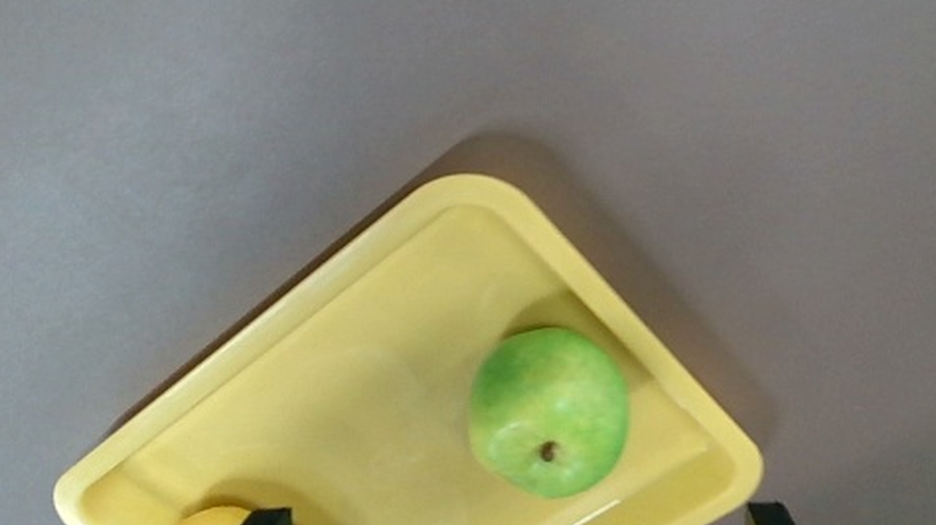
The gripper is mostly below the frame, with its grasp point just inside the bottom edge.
How far forward along the tool axis does the green apple sit relative to the gripper's fingertips?
A. 19 cm
B. 34 cm

A. 19 cm

How much reach is still needed along the approach axis to get level with the rectangular yellow plastic tray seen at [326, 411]?
A. 45 cm
B. 16 cm
C. 26 cm
D. 76 cm

C. 26 cm

For alignment with the rectangular yellow plastic tray, would you move the gripper left or right?
A. left
B. right

A. left

pointing line of jaws within 1 cm of the green apple
A. No
B. Yes

A. No

